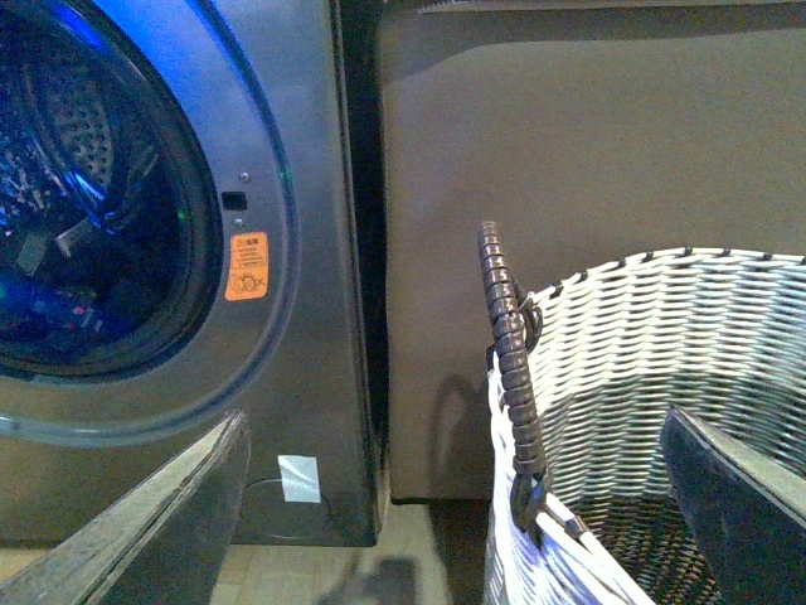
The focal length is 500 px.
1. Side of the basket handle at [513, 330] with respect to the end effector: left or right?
right
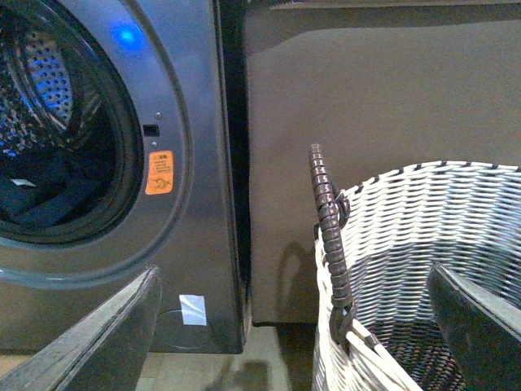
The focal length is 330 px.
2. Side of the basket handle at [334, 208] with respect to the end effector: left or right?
right
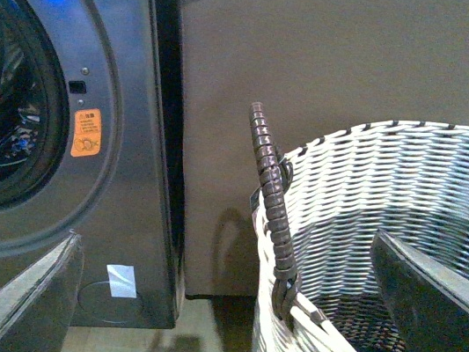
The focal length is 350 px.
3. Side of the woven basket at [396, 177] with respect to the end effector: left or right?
right
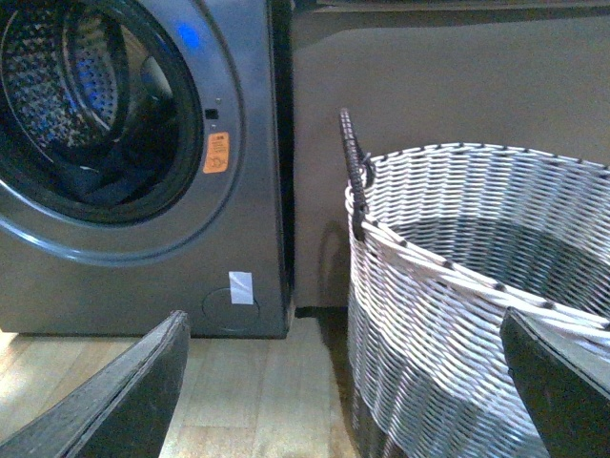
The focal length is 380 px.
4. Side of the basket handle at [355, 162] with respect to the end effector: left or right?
right
